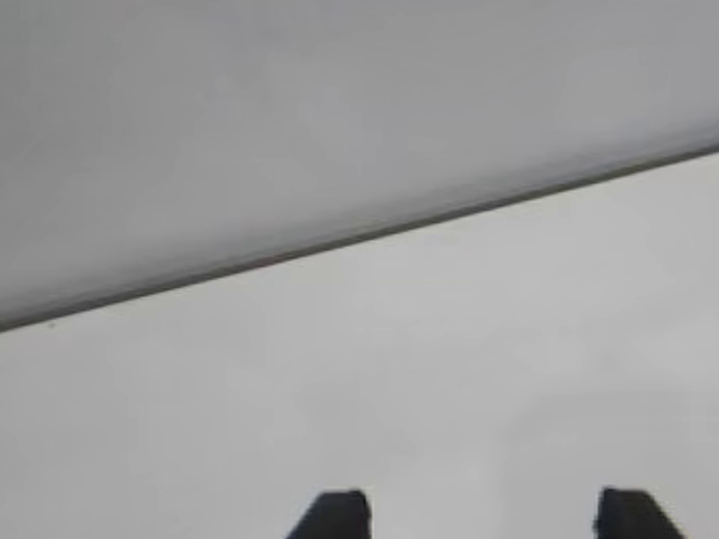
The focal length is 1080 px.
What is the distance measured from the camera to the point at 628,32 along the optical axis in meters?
0.280

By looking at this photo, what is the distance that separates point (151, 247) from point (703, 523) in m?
0.157

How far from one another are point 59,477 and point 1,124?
0.079 metres

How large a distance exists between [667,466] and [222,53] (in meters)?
0.151

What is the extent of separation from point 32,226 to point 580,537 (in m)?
0.149

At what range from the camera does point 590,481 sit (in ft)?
0.882

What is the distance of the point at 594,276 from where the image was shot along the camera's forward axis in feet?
0.984

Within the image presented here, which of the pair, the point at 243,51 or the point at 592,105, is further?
the point at 592,105

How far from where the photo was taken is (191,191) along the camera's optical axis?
0.884 feet

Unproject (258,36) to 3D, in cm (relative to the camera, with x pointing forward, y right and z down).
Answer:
(23.5, -2.1, -4.9)

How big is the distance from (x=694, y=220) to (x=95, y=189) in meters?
0.170

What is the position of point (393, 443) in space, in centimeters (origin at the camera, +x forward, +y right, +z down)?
(26.6, 0.8, 4.3)

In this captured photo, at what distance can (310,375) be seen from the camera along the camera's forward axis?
272 mm

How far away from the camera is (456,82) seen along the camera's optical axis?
27.2cm

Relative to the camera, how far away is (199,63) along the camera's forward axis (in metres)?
0.236

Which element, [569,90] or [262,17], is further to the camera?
[569,90]

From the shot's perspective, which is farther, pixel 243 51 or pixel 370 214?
pixel 370 214

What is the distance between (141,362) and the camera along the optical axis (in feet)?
0.877

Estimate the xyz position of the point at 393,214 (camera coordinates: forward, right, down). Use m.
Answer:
(0.309, 0.010, -0.016)

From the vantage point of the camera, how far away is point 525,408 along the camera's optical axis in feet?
0.907

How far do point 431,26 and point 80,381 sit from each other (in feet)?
0.382
